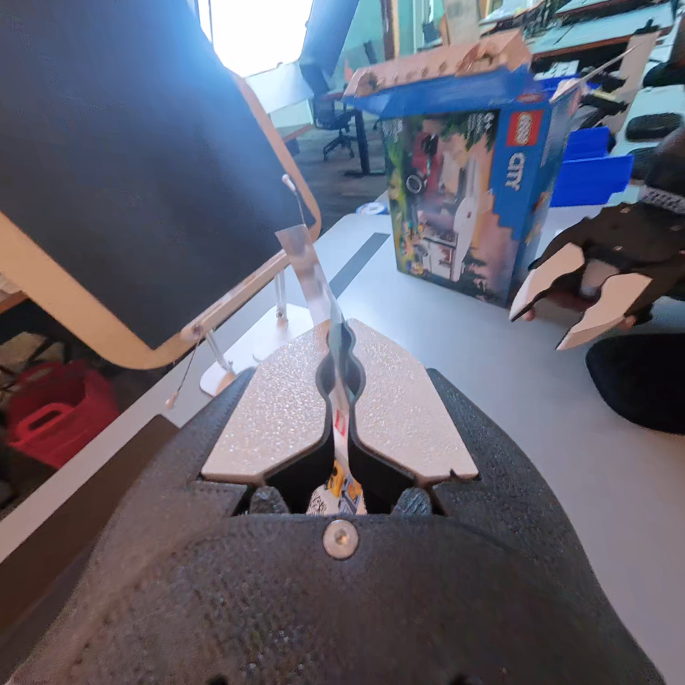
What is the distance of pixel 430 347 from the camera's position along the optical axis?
0.437 meters

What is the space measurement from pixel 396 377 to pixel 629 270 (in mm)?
315

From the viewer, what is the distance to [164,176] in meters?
0.303

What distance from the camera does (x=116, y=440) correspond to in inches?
17.36

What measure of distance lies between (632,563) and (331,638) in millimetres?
343

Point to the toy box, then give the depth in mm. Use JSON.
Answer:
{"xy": [471, 192], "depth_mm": 379}

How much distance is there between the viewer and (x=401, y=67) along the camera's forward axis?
293mm

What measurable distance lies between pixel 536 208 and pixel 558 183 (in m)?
0.418

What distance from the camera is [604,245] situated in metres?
0.274

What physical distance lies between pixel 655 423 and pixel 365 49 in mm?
5331

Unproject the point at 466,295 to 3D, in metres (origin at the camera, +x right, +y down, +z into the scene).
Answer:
(0.216, -0.081, 0.498)

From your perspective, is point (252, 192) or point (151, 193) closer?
point (151, 193)

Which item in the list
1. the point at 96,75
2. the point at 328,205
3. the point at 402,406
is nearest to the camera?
the point at 402,406

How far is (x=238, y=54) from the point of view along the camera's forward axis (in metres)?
0.524

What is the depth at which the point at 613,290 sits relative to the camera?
0.862 ft

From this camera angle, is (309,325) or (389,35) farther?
(389,35)

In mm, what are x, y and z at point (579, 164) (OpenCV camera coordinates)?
(499, -374, 605)

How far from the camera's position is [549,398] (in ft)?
1.135

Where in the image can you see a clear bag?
(315, 282)
